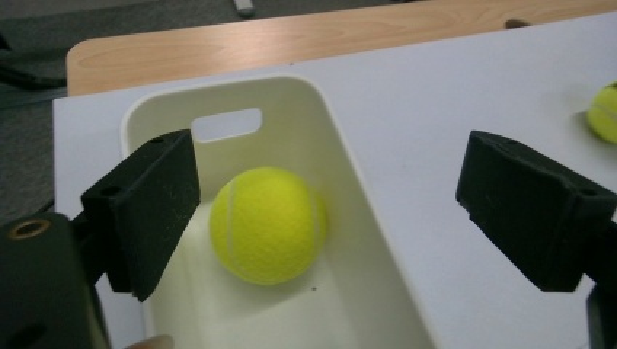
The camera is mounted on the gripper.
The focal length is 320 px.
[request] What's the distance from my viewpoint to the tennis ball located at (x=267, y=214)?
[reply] 177mm
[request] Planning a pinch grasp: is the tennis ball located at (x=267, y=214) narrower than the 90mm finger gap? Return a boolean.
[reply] true
